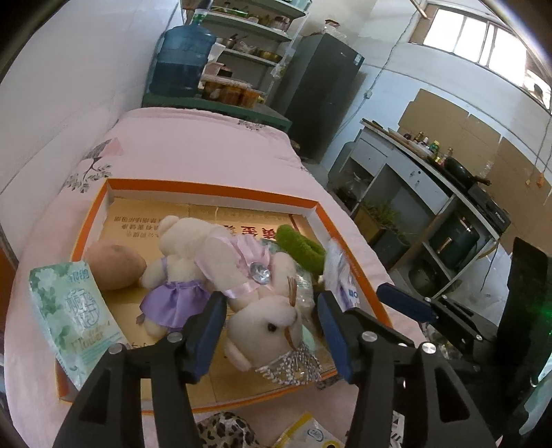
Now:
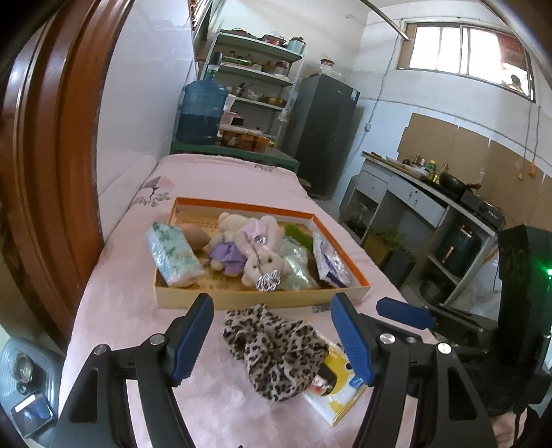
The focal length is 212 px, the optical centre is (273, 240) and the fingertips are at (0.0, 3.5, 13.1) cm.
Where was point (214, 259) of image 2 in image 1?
[149, 319]
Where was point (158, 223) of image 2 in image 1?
[38, 270]
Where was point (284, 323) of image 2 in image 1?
out of view
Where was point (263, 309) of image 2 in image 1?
out of view
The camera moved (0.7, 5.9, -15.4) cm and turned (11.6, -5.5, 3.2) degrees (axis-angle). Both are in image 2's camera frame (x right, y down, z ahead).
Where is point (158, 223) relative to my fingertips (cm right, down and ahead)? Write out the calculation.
Match in image 1: (38, 270)
Lens distortion: too large to triangulate
Depth by eye ≈ 22.1 cm
Right of the camera ≈ -13.5 cm
Down from the camera ≈ -2.0 cm
From the fingertips = (right, down, depth) - fingertips = (-13.5, -2.0, 22.1) - (0.0, 3.5, 13.1) = (-13.5, -5.5, 9.0) cm
Between the fingers? no
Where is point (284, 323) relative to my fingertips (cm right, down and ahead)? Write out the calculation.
Match in image 1: out of view, so can't triangulate
Depth by eye ≈ 18.7 cm
Right of the camera ≈ 1.0 cm
Down from the camera ≈ 7.8 cm
From the fingertips = (right, down, depth) - fingertips = (1.0, 7.8, 18.7) - (0.0, 3.5, 13.1) = (1.0, 4.3, 5.6) cm
Between the fingers? no
